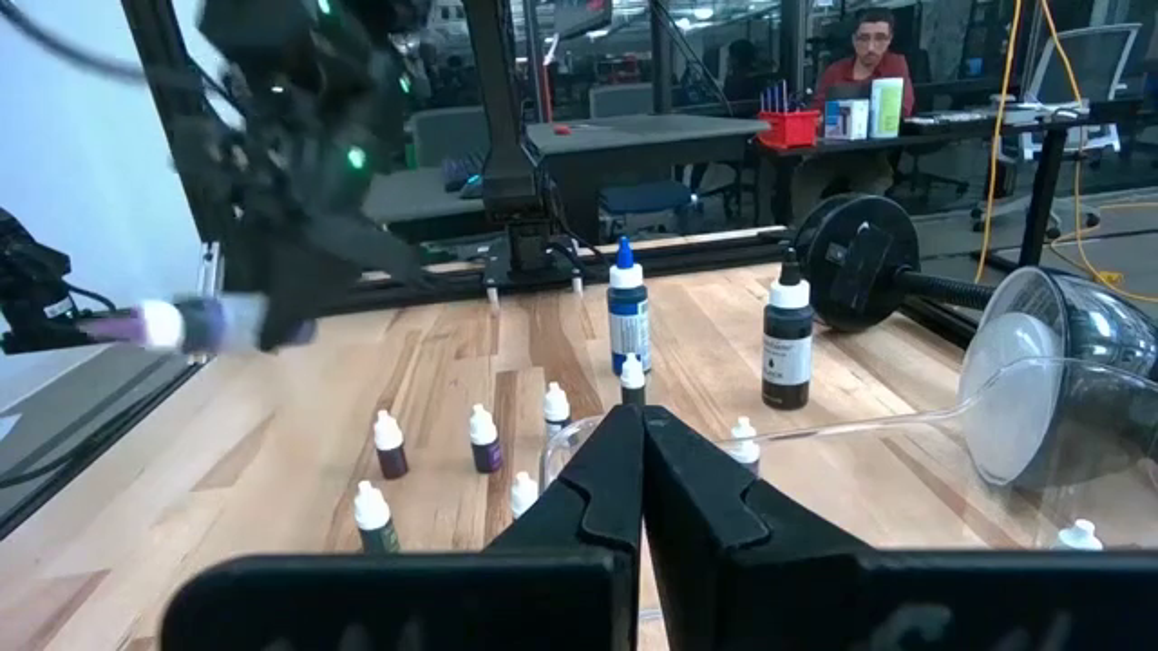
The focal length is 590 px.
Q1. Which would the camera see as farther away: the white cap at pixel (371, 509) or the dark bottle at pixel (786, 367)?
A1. dark bottle

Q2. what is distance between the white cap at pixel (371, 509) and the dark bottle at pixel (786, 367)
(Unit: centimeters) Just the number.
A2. 29.5

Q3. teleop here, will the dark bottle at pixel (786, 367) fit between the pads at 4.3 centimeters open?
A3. yes

